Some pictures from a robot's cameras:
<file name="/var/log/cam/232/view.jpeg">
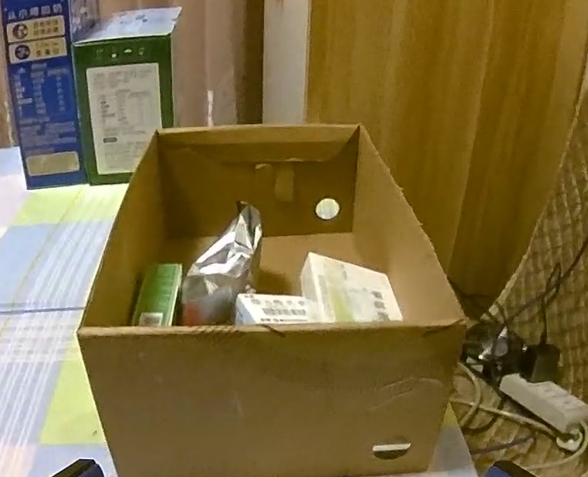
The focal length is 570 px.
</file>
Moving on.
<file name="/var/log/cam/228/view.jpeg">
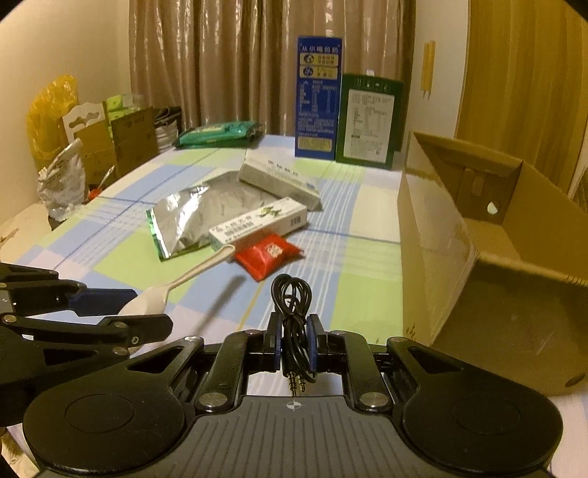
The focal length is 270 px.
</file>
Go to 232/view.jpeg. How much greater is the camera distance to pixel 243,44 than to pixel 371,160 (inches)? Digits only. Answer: 41.4
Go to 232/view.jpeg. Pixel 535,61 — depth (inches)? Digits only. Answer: 35.3
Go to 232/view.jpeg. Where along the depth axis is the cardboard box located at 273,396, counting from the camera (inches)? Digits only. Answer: 12.2
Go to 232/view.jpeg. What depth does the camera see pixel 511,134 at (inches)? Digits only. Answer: 38.0
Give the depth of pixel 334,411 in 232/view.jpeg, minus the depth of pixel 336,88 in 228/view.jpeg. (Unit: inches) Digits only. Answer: -6.0
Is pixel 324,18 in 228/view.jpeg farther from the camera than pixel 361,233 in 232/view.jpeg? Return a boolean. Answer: True
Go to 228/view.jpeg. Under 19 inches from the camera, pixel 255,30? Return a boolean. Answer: False
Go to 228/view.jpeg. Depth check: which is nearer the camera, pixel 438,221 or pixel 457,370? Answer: pixel 457,370
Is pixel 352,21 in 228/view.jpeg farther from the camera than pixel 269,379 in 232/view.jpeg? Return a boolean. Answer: True
